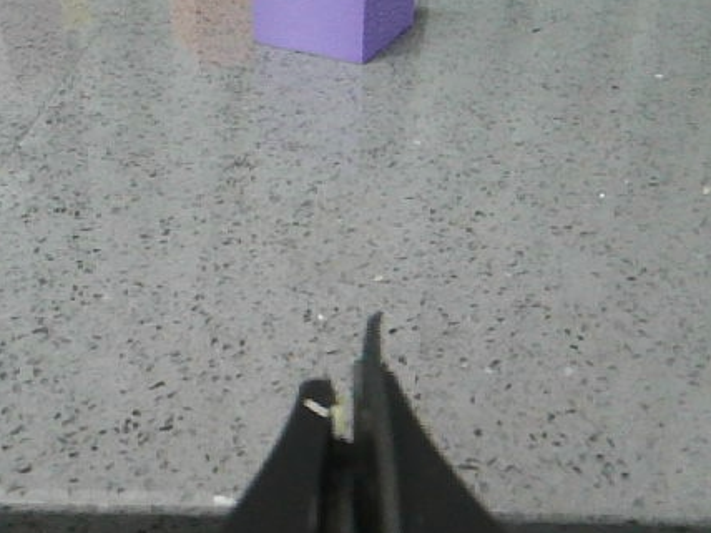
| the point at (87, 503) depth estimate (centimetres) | 18 |
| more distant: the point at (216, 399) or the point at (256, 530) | point at (216, 399) |
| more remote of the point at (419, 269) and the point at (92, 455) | point at (419, 269) |
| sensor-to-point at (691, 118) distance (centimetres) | 33 |
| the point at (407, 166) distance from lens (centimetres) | 29 |
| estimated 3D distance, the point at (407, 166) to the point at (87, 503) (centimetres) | 16 |
